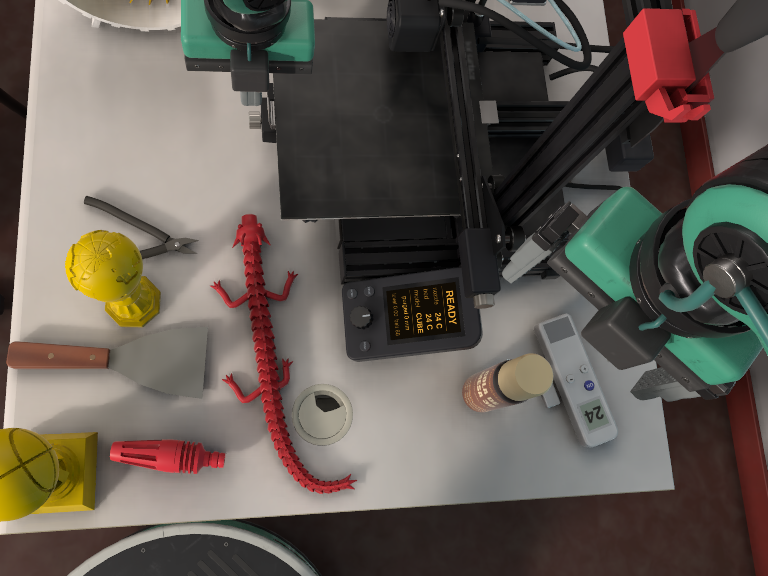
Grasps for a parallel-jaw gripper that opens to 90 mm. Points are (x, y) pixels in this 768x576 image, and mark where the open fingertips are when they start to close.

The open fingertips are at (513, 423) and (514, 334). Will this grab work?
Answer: Yes

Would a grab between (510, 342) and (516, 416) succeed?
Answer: Yes

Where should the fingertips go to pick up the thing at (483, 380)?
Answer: [[509, 349], [532, 409]]

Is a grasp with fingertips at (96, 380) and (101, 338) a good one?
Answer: Yes

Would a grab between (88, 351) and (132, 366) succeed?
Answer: No

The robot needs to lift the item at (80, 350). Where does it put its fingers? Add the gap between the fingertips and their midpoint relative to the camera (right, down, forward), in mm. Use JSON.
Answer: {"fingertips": [[107, 381], [113, 336]], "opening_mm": 50, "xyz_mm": [-298, 77, 765]}

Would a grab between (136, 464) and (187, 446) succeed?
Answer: No

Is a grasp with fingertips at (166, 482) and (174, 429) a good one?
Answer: Yes

